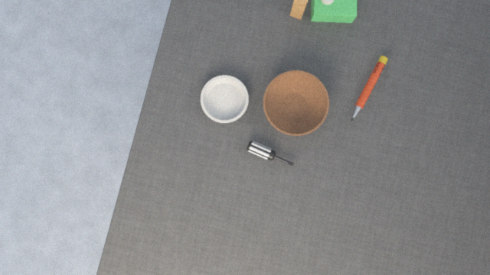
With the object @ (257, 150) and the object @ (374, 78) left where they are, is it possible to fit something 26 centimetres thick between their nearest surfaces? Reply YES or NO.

NO.

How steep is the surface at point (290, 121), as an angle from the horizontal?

37°.

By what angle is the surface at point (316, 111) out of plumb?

46°.

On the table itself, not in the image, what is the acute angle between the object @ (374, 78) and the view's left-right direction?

62°.

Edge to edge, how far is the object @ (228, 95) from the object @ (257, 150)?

4 centimetres.

